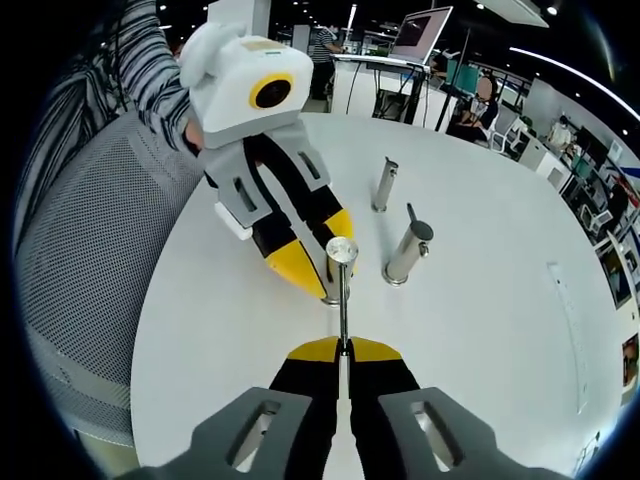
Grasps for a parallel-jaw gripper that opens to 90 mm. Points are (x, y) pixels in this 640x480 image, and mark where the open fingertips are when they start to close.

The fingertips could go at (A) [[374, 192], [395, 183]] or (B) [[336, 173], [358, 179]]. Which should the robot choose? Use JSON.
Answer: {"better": "A", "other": "misses"}

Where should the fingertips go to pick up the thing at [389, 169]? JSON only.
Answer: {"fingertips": [[373, 184], [396, 190]]}

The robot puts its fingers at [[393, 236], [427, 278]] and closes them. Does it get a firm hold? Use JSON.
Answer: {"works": true}

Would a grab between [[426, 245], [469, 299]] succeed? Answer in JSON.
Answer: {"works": false, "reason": "slips"}

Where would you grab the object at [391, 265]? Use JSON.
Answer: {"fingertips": [[386, 231], [432, 285]]}

